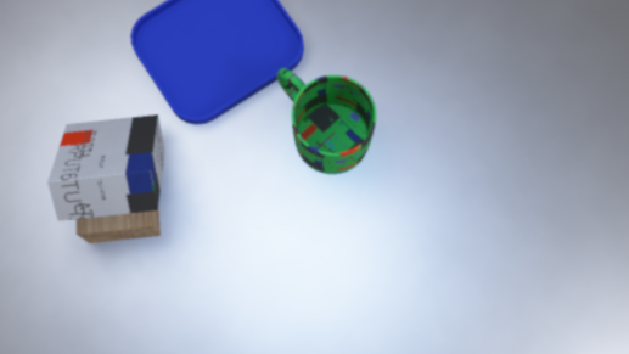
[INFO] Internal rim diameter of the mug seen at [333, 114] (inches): 2.7
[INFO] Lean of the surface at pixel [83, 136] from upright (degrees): 46
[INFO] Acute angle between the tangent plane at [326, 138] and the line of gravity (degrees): 90
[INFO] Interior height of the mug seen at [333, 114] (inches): 2.7
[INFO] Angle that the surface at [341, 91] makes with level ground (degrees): 89
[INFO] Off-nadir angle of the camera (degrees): 14
